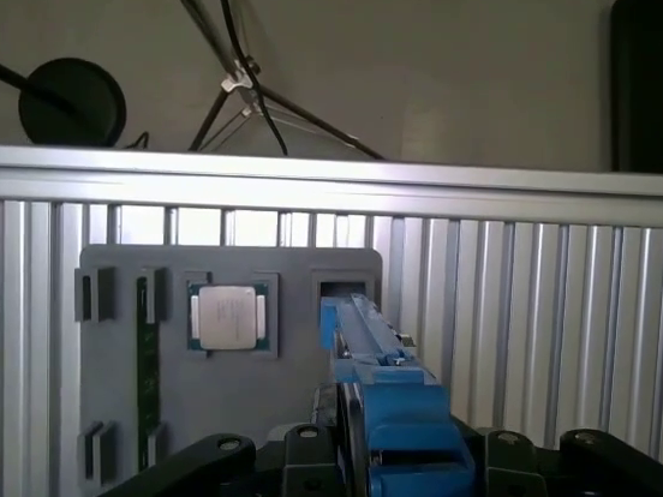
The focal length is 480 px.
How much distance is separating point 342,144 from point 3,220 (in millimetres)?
932

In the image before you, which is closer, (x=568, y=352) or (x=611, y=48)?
(x=568, y=352)

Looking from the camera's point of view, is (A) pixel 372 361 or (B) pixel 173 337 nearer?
(A) pixel 372 361

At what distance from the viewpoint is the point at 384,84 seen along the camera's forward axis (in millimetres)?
1230

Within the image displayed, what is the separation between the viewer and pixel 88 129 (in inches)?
44.89

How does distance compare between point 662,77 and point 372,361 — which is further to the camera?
point 662,77

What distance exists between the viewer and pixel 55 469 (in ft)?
1.071

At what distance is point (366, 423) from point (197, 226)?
26.0cm

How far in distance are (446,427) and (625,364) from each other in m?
0.310

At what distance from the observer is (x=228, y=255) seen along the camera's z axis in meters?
0.340

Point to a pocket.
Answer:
(342,289)

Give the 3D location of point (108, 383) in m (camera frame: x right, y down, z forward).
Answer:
(-0.152, 0.092, 0.320)

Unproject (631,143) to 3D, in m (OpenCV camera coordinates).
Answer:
(0.696, -0.244, 1.095)

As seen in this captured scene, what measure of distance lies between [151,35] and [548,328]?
1216mm

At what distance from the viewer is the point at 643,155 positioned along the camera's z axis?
1092mm

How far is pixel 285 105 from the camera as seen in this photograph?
41.53 inches

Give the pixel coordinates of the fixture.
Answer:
[120, 399]

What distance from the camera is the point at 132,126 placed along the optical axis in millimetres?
1189

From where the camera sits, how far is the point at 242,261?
340 mm
